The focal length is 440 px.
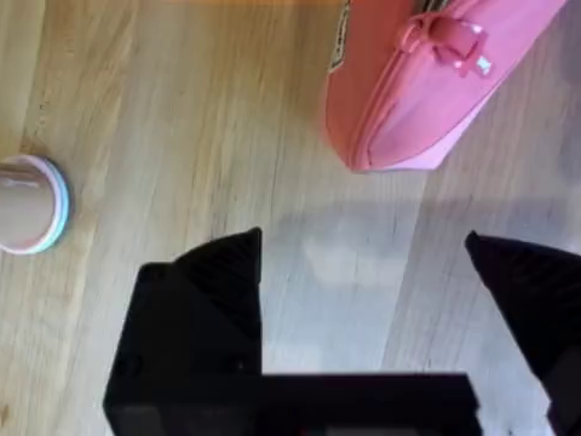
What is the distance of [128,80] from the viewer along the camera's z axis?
0.33 meters

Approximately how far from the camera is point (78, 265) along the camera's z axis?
1.106 feet

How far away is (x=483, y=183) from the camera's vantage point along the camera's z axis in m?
0.26

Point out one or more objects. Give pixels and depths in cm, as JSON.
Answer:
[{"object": "beige cup", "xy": [1, 202], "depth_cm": 28.9}]

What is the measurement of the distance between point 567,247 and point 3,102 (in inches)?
16.84

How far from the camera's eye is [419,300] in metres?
0.27

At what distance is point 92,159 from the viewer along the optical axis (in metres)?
0.34

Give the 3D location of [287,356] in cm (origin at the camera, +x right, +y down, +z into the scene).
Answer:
(-0.2, 9.1, 28.9)

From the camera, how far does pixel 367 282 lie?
278 millimetres

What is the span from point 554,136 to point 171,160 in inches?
9.55

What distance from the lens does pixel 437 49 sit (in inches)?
7.22

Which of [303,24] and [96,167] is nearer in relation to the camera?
[303,24]

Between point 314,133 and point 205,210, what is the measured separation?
0.09m

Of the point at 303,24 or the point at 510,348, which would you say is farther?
the point at 303,24

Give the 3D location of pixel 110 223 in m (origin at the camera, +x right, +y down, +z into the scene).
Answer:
(-0.138, 0.004, 0.330)

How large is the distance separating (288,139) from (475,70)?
0.420 feet

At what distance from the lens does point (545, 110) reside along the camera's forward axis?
10.11 inches
